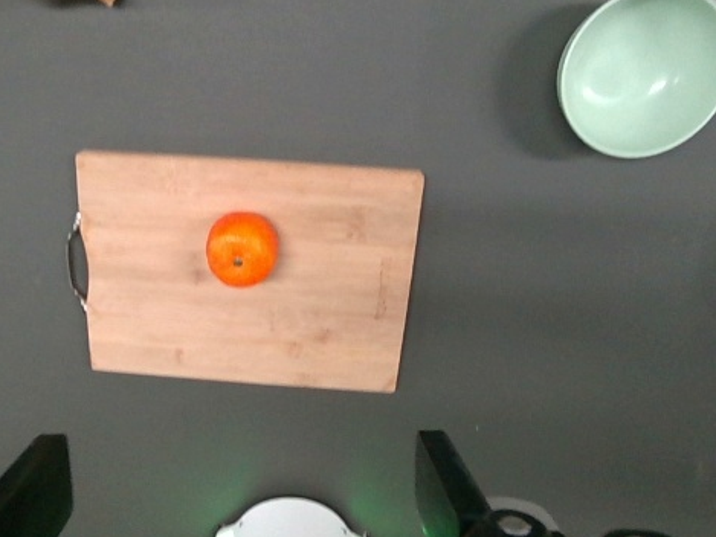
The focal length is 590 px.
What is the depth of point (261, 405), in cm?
65.7
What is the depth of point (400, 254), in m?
0.577
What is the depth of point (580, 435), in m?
0.647
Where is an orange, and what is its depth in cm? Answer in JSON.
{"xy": [241, 240], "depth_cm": 52.6}
